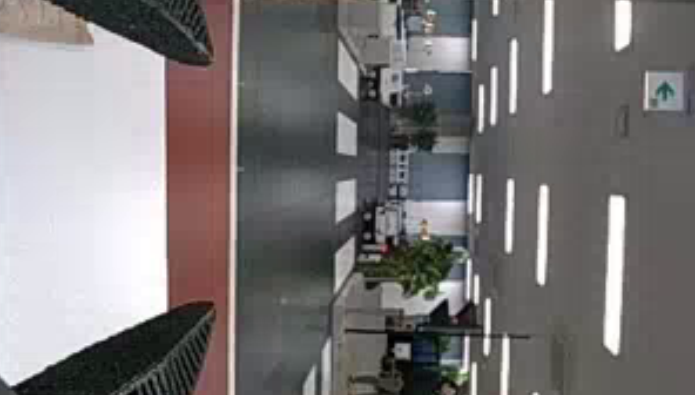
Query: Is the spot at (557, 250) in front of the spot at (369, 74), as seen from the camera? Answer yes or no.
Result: yes
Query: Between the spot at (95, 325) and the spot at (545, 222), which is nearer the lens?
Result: the spot at (95, 325)
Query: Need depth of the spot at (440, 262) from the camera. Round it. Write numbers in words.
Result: nine hundred three centimetres
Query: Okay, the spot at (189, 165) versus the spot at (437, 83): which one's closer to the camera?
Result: the spot at (189, 165)
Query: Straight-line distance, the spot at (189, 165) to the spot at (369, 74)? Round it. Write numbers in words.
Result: seven hundred thirty-four centimetres
